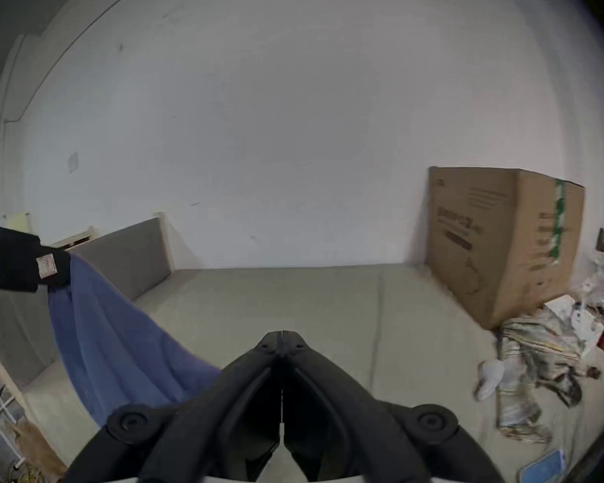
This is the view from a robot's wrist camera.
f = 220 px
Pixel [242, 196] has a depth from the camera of one thousand seventy-one millimetres.
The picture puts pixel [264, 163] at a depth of one thousand fifteen millimetres.
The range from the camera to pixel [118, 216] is one thousand one hundred ninety-one millimetres.
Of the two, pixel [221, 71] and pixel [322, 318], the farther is pixel [221, 71].
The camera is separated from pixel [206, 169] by one thousand forty-seven millimetres.
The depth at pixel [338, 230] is one thousand seventy-four millimetres.
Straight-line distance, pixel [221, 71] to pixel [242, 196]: seven hundred twenty-four millimetres.
